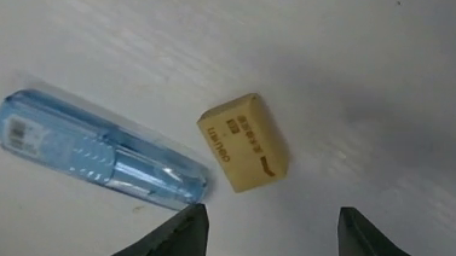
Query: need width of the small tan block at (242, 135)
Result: 2.5 centimetres
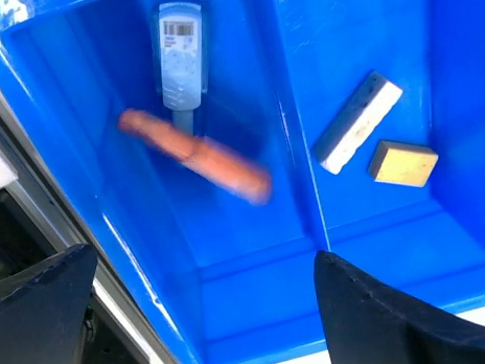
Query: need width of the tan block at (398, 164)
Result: 2.2 centimetres
